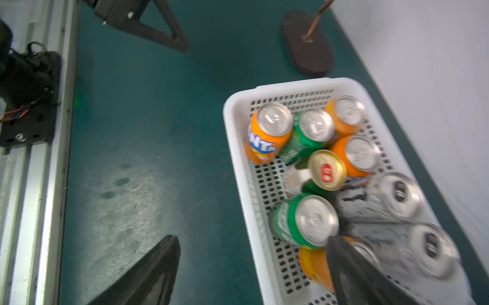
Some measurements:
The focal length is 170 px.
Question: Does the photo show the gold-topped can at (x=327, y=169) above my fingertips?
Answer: Yes.

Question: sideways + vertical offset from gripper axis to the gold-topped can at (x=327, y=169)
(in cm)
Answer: 10.7 cm right, then 4.2 cm down.

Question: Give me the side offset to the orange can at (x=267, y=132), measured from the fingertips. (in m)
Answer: 0.024 m right.

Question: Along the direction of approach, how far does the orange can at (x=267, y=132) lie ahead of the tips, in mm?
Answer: 165 mm.

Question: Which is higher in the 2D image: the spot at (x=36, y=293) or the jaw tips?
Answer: The jaw tips.

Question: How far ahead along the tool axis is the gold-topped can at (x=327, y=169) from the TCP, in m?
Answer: 0.138 m.

